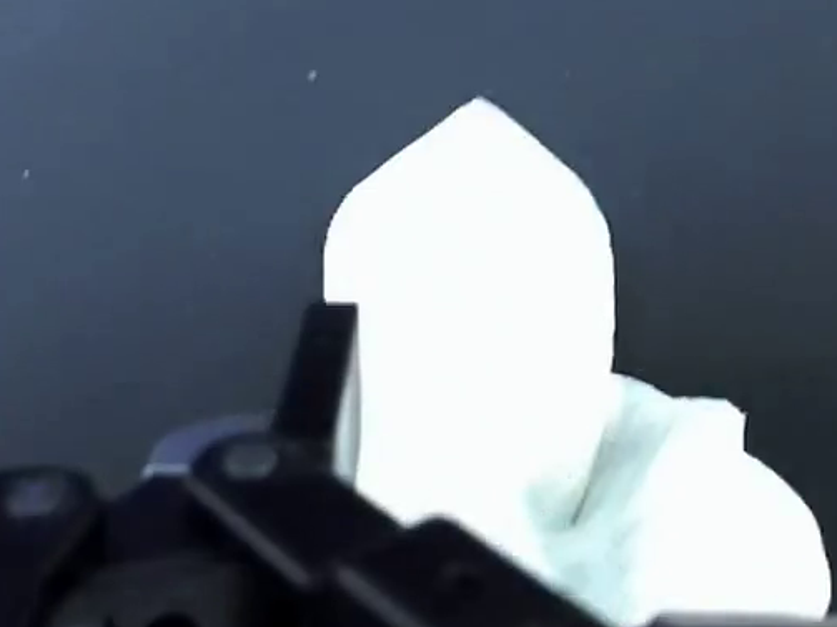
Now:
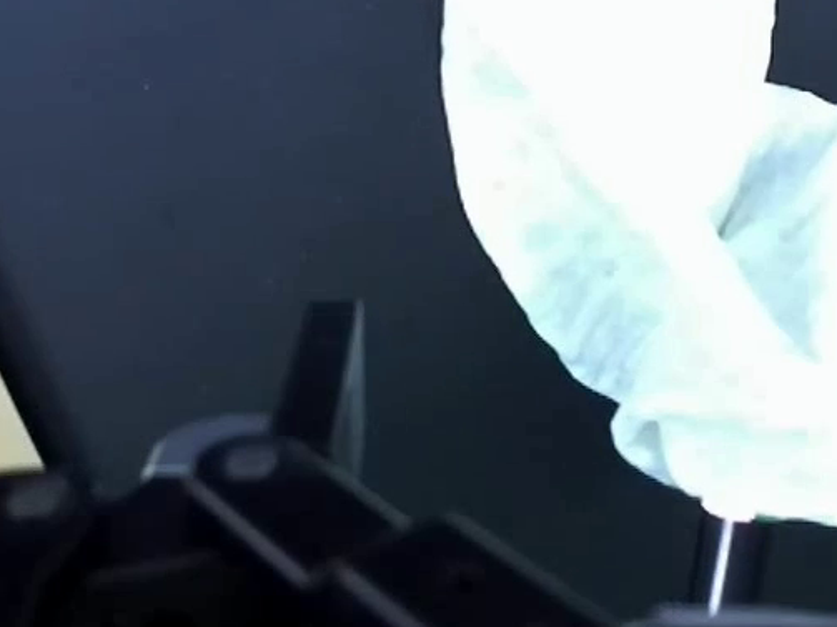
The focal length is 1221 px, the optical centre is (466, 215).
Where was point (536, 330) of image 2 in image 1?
hidden
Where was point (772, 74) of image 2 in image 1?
[617, 366]
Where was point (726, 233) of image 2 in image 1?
[579, 518]
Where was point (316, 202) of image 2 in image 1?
hidden
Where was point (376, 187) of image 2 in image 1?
hidden
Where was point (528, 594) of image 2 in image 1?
on the gripper
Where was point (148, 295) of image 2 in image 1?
hidden
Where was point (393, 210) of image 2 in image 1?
hidden
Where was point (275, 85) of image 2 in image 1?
[181, 394]
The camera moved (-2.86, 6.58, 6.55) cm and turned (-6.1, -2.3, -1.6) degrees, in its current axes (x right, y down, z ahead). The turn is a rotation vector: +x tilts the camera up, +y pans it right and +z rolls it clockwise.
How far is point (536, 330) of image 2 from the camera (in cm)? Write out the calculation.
Match in image 1: hidden, so can't triangulate
Depth by eye ≈ 47.6 cm
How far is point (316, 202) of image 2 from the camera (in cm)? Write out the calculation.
Match in image 1: hidden, so can't triangulate
Depth by eye ≈ 47.4 cm
